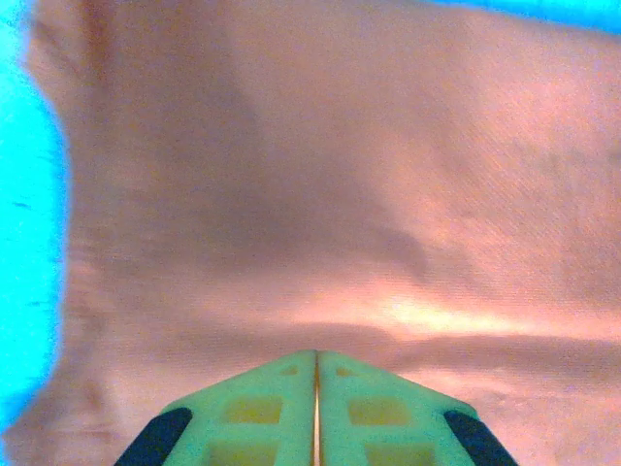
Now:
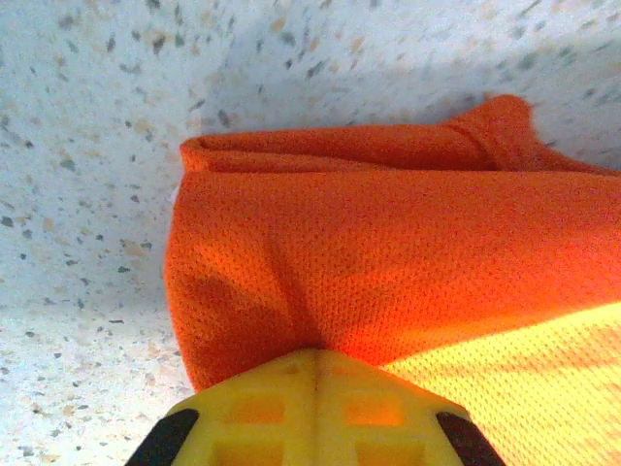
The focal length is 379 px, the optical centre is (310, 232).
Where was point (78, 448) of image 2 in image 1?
out of view
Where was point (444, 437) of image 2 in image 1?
on the gripper
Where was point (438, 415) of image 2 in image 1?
on the gripper
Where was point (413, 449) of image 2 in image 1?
on the gripper
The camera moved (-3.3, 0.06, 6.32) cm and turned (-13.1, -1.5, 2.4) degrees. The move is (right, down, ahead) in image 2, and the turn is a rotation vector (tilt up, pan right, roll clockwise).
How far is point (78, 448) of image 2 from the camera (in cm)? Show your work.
In image 1: out of view, so can't triangulate
Depth ≈ 10.9 cm
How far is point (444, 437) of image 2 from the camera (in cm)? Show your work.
In image 1: it moves with the camera, so can't triangulate
Depth ≈ 5.6 cm
